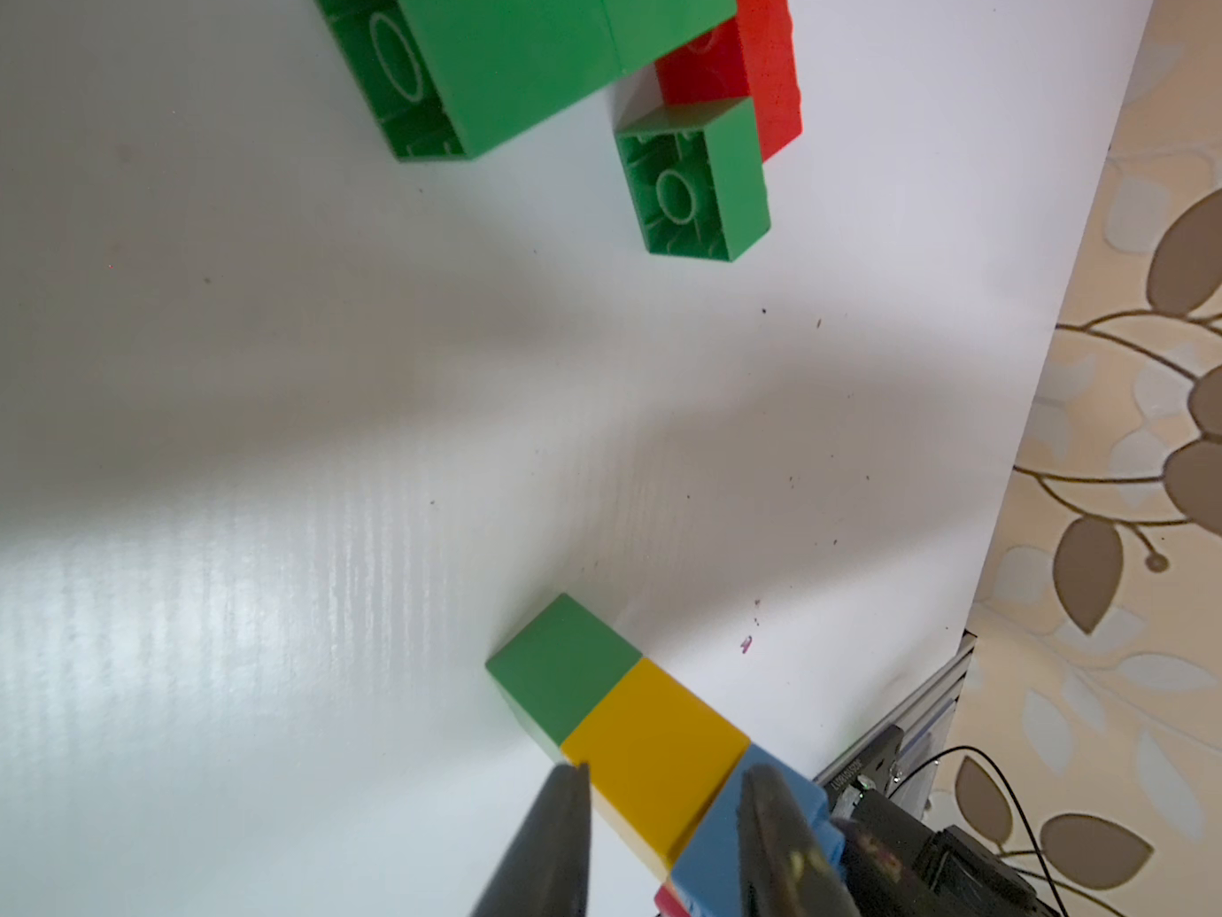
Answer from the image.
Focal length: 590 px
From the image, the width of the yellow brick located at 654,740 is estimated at 3.6 cm.
